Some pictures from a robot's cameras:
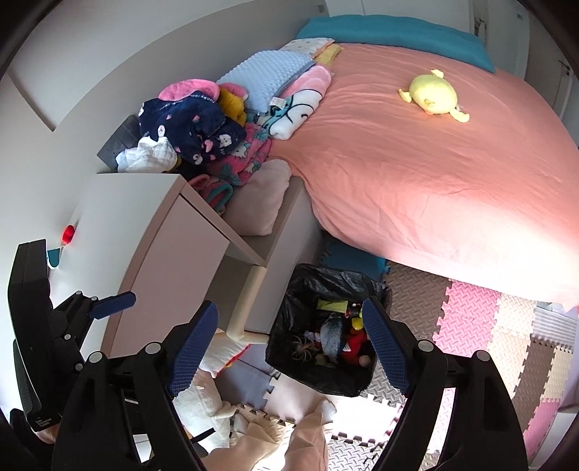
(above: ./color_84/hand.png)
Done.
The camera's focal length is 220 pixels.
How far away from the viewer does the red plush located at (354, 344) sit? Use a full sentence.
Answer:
The z-distance from the camera to the red plush located at (354, 344) is 0.665 meters.
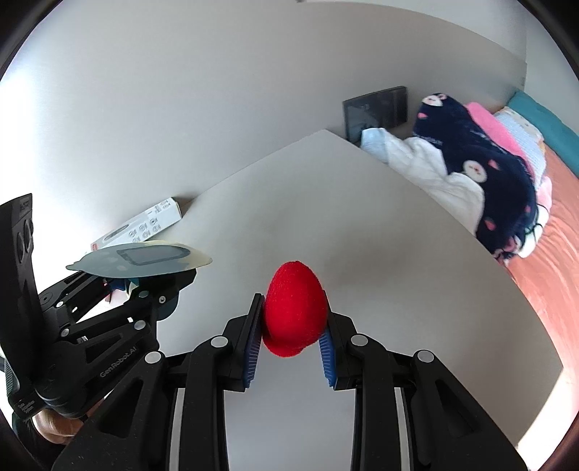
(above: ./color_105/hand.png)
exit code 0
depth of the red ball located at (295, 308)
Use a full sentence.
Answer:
The depth of the red ball located at (295, 308) is 0.103 meters.
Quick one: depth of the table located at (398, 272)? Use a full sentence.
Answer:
The table located at (398, 272) has a depth from the camera of 0.178 meters.
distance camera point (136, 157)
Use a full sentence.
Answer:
From the lens, point (136, 157) is about 0.214 meters away.
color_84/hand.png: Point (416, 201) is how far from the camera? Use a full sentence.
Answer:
The image puts point (416, 201) at a depth of 0.505 meters.
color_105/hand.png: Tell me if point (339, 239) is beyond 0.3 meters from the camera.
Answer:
no
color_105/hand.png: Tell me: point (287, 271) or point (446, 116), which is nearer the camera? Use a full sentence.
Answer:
Comparing how far point (287, 271) and point (446, 116) are from the camera, the nearer is point (287, 271).
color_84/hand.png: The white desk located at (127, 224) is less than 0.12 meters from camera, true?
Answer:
no
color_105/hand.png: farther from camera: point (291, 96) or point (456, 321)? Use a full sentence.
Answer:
Comparing how far point (291, 96) and point (456, 321) are from the camera, the farther is point (291, 96).
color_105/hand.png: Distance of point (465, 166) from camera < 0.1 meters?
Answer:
no
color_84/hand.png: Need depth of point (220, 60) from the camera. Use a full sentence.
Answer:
From the lens, point (220, 60) is about 0.699 meters away.
